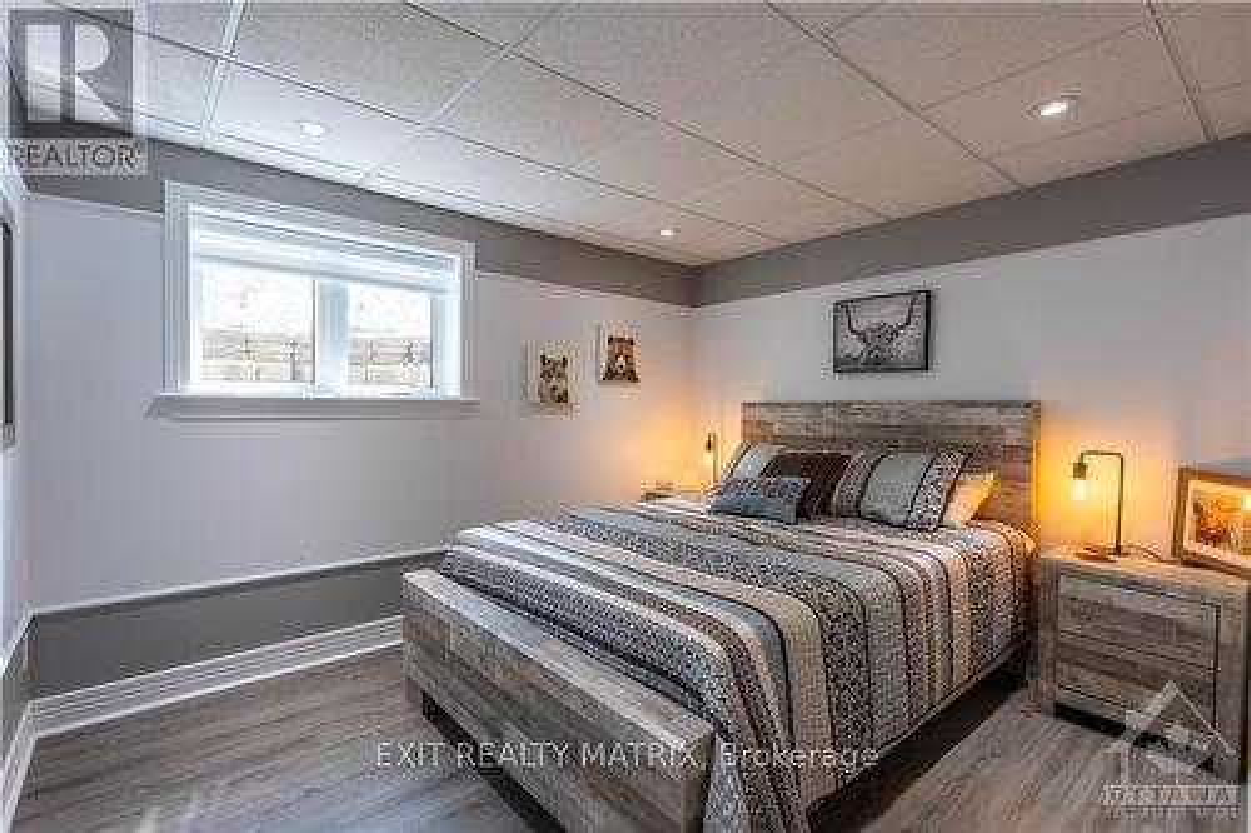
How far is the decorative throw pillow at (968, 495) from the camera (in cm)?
283.8
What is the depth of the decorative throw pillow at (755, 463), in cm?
347.7
